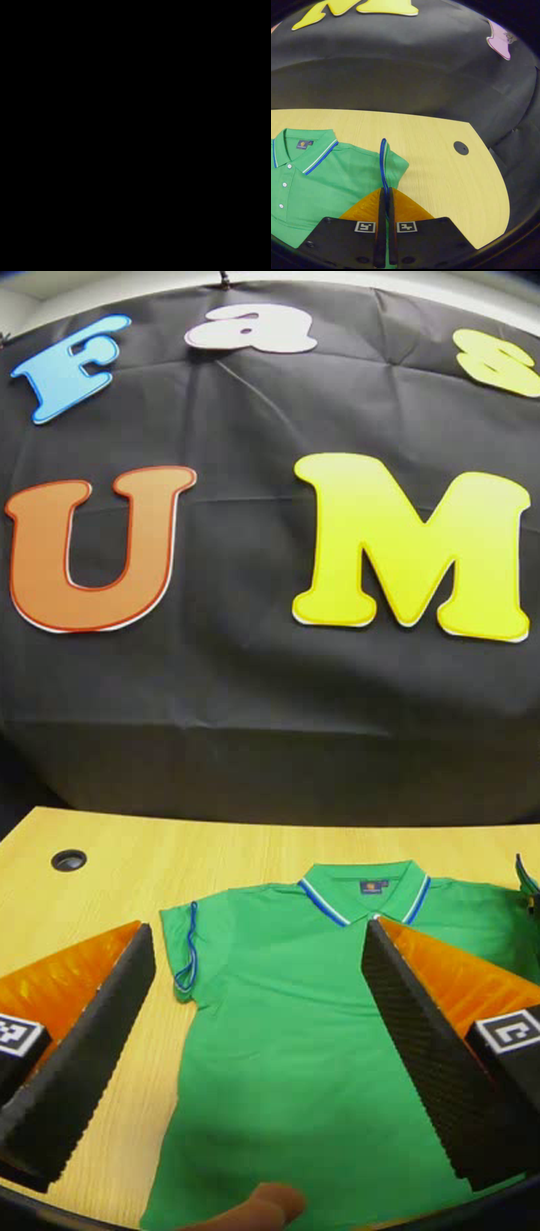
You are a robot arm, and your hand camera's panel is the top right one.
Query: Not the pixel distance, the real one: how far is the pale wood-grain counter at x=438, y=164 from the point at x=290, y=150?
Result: 33.5 centimeters
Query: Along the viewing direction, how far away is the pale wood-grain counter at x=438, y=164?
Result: 26.2 centimeters
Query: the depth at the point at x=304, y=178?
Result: 14.1 centimeters
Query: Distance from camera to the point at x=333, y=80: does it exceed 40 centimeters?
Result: nope
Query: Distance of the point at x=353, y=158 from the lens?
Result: 21.3 centimeters
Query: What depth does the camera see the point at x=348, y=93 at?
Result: 29.0 centimeters
